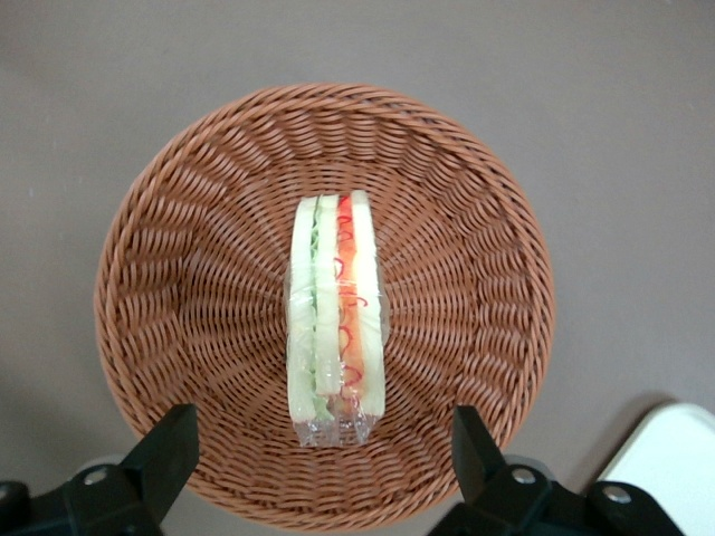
how far sideways is the basket seen at (x=169, y=235) from the tool tip
No need to be exact.
Answer: Probably 12 cm left.
How far is the sandwich seen at (x=336, y=324) from the end of the gripper fingers? No need to be exact.
Answer: Something like 7 cm.
Would the basket seen at (x=169, y=235) remain out ahead of the end effector after it moves 20 cm forward? (yes/no)
Answer: no
Does pointing the jaws straight at the basket seen at (x=169, y=235) require an upward or a downward shift in the gripper camera image?
Answer: In the picture, up.
